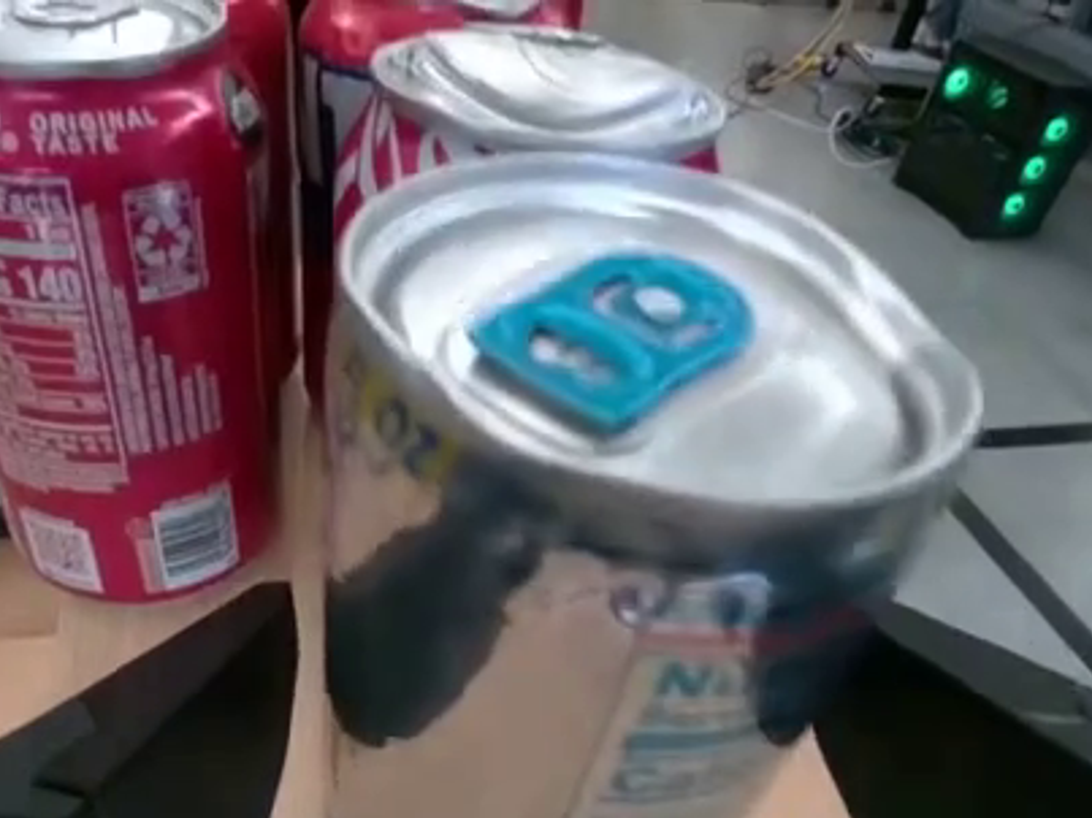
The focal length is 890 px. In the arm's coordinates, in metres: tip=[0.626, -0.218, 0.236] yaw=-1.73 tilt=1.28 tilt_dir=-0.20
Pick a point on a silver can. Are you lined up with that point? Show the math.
Silver can: at (613, 515)
Going straight down, the gripper lands: below the image
Offset right in the image: about -0.004 m
Offset up in the image: about -0.022 m (measured in the arm's xy plane; from this camera angle, the point appears above the landing spot)
Image right, in the arm's axes = (cos(yaw), sin(yaw)) = (cos(-1.73), sin(-1.73)) = (-0.159, -0.987)
Image up, in the arm's axes = (-sin(yaw), cos(yaw)) = (0.987, -0.159)
Move = offset right * image right + offset up * image up = -0.004 * (-0.159, -0.987) + (-0.022) * (0.987, -0.159) = (-0.021, 0.007) m
Target = tip + move = (0.626, -0.218) + (-0.021, 0.007) = (0.605, -0.211) m
Length of the move = sqrt((-0.021)^2 + 0.007^2) = 0.022 m
Lined up (within 0.02 m)? 0.022 >= 0.02, so no
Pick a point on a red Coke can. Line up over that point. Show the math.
Red Coke can: at (85, 299)
Going straight down, the gripper lands: below the image
Offset right in the image: about -0.079 m
Offset up in the image: about 0.066 m
Image right, in the arm's axes = (cos(yaw), sin(yaw)) = (cos(-1.73), sin(-1.73)) = (-0.159, -0.987)
Image up, in the arm's axes = (-sin(yaw), cos(yaw)) = (0.987, -0.159)
Move = offset right * image right + offset up * image up = -0.079 * (-0.159, -0.987) + 0.066 * (0.987, -0.159) = (0.078, 0.067) m
Target = tip + move = (0.626, -0.218) + (0.078, 0.067) = (0.704, -0.151) m
Length of the move = sqrt(0.078^2 + 0.067^2) = 0.103 m
Lined up before moving (within 0.02 m)? 0.103 >= 0.02, so no
